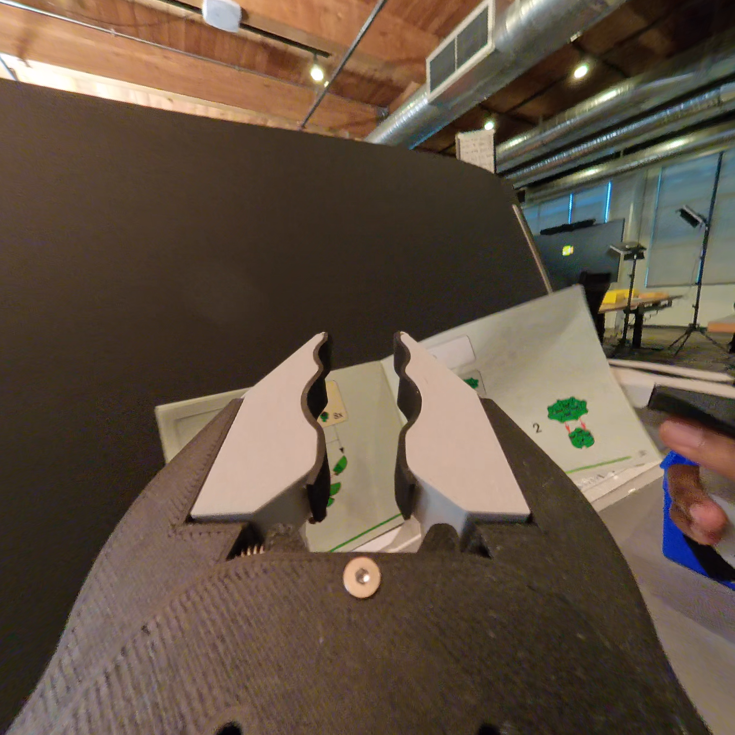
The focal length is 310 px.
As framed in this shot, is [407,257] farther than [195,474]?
Yes

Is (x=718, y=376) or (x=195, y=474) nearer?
(x=195, y=474)

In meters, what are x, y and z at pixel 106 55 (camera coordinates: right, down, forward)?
(-2.425, -2.903, 2.871)

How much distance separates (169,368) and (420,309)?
0.576 feet

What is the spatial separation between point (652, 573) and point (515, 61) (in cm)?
336.7

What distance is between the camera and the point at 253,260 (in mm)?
188

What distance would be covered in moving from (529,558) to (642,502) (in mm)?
494

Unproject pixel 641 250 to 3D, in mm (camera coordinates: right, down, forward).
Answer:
(2605, -1112, 2932)

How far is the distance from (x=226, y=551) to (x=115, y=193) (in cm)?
19.2

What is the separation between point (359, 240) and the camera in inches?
9.17

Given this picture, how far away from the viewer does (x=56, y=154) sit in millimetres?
152

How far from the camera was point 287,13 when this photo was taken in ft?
7.988

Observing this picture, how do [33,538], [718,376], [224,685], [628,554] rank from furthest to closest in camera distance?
[628,554]
[718,376]
[33,538]
[224,685]

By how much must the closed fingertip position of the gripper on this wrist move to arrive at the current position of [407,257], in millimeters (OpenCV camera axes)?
(33, -76, 101)

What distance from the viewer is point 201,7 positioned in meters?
2.264

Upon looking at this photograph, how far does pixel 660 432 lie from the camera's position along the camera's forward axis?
177 mm

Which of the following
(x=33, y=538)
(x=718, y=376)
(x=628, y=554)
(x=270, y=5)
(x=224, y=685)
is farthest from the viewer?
(x=270, y=5)

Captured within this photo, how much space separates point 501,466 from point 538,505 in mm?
11

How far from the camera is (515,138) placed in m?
4.486

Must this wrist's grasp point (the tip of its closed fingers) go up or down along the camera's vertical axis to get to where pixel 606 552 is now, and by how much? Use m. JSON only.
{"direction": "down", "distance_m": 0.049}

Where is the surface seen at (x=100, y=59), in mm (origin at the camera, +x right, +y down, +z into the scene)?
(-2472, -2856, 2859)

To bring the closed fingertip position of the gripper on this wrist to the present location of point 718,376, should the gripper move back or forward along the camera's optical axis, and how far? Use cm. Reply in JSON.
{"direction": "forward", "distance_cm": 3.4}

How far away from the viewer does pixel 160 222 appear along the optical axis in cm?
16.7

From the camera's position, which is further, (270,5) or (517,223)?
(270,5)

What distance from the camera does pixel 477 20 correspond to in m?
2.236

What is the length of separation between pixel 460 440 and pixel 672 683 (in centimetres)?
4.9

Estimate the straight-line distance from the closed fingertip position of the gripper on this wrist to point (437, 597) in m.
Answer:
0.117
